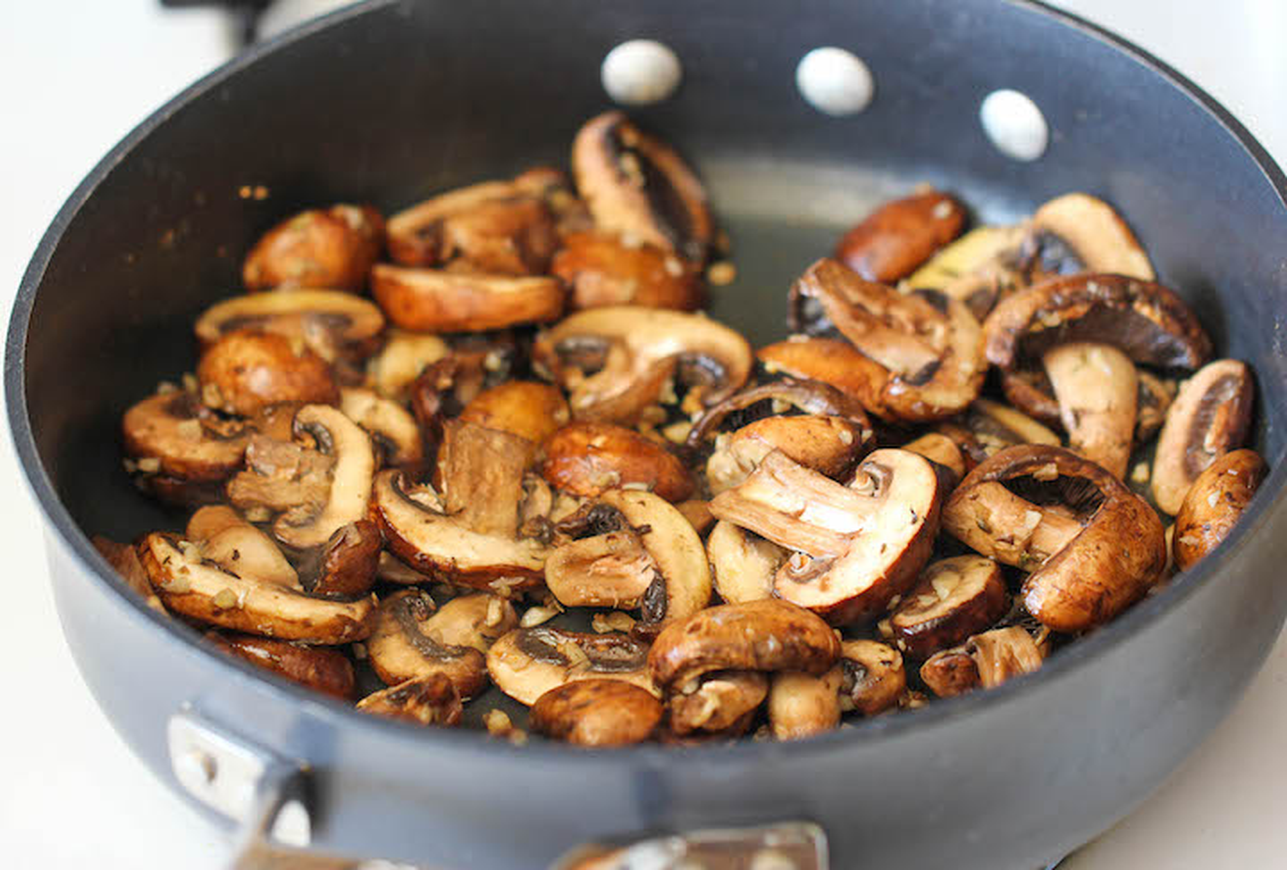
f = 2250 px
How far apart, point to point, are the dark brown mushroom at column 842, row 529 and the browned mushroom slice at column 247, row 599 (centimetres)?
Roughly 11.4 centimetres in a straight line.
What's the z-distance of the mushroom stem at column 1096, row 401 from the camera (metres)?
It's roughly 0.479 metres from the lens.
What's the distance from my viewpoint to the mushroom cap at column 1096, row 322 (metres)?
Approximately 0.484 metres.
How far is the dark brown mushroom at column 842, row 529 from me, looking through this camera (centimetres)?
It's roughly 43.0 centimetres from the lens.
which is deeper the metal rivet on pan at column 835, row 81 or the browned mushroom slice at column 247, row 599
The metal rivet on pan is further away.
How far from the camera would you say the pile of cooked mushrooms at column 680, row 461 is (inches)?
The camera is 18.3 inches from the pile of cooked mushrooms at column 680, row 461.
